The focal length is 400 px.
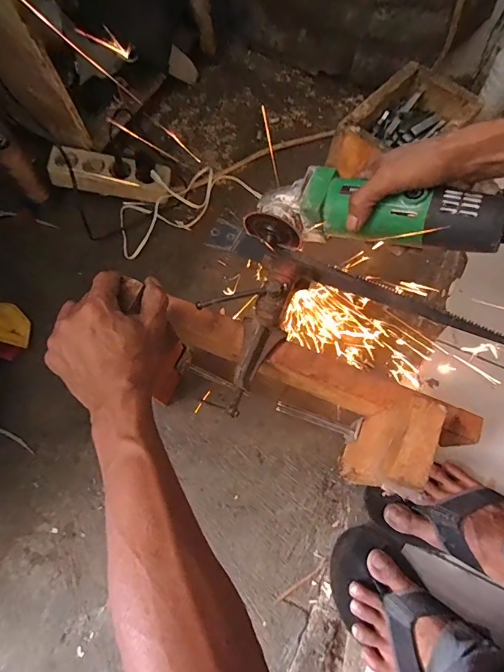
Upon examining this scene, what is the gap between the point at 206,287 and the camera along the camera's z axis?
66.7 centimetres

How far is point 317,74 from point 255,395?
0.693m

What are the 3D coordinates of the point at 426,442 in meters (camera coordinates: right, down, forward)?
(0.154, 0.094, 0.349)

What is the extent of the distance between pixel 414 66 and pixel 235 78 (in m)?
0.393

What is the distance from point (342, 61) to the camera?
80.3cm

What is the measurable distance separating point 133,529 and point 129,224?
57.5 cm

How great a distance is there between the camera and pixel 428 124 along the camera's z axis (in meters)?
0.621

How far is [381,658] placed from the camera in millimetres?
468

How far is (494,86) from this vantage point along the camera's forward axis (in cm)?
64.6

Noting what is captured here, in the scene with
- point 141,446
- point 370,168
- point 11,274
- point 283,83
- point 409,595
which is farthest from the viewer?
point 283,83

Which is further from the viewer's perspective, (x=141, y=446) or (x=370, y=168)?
(x=370, y=168)

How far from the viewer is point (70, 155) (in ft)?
2.209

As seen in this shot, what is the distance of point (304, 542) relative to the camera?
21.44 inches

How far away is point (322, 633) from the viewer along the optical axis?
0.509m

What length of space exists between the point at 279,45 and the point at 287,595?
0.996 metres

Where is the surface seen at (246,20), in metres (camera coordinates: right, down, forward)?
(-0.011, -0.640, 0.802)

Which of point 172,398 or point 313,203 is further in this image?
point 172,398

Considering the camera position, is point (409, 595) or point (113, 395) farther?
point (409, 595)

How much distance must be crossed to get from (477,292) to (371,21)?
52.7 centimetres

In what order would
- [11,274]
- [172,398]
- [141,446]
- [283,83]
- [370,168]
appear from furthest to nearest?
[283,83] > [11,274] > [172,398] > [370,168] > [141,446]

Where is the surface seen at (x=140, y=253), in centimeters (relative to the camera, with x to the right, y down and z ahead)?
(-19.4, -14.4, 69.1)

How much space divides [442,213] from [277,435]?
0.375 m

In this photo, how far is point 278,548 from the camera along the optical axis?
54.3 cm
